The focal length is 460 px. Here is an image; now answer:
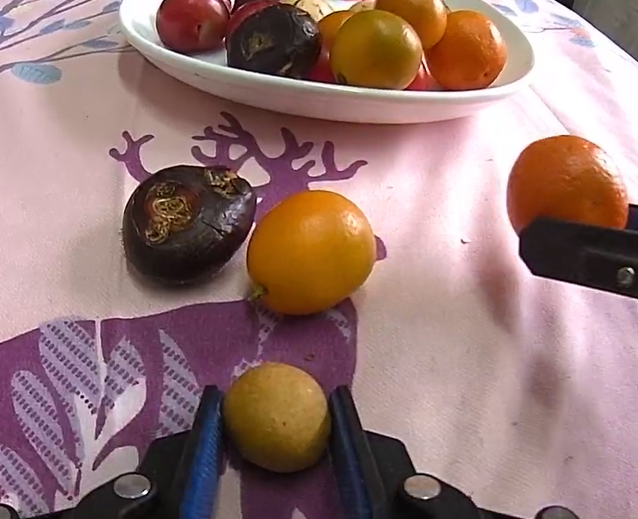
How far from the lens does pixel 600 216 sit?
0.411ft

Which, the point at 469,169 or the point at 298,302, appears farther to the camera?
the point at 469,169

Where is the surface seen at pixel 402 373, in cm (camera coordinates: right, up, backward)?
(2.7, -3.5, -13.9)

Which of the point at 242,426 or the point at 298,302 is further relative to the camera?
the point at 298,302

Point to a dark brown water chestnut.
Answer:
(189, 222)

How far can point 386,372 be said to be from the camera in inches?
5.45

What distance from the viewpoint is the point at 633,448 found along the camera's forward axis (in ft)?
0.417

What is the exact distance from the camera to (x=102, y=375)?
0.412 feet

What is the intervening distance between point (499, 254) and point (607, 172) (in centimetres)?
6.1

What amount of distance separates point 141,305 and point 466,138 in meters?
0.174

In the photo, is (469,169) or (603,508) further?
(469,169)

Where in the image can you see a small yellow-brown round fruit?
(276,427)

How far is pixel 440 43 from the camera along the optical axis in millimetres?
209

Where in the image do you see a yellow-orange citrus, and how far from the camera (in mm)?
(310, 252), 126 mm

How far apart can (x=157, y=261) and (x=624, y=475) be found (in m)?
0.175

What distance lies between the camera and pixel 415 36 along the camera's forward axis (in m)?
0.168

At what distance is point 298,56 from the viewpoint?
6.79 inches

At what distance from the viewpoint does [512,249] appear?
0.589 feet

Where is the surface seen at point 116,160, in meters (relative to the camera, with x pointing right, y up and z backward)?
(-0.086, 0.044, -0.181)

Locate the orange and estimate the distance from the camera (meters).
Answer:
(565, 181), 0.126 meters
